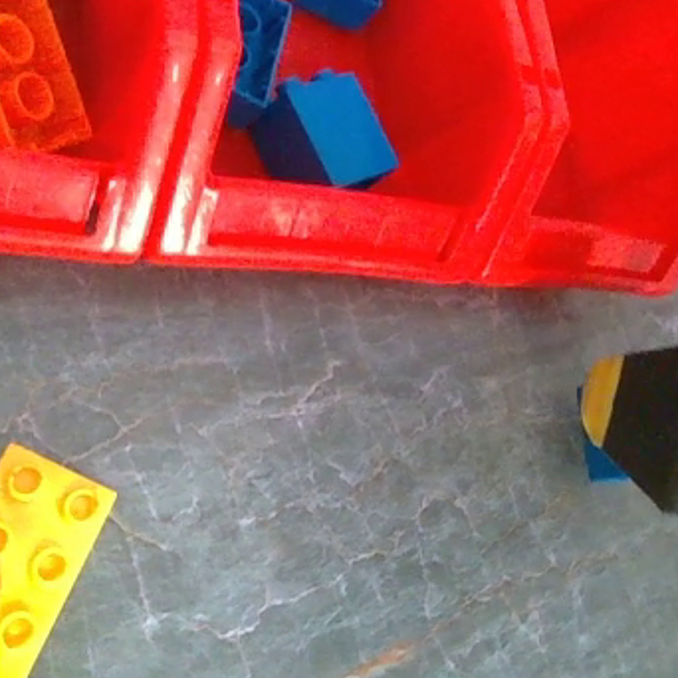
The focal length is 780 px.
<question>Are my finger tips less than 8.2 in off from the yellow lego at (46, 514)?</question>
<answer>yes</answer>
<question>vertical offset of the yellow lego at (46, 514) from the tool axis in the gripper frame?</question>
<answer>down 3.0 in</answer>
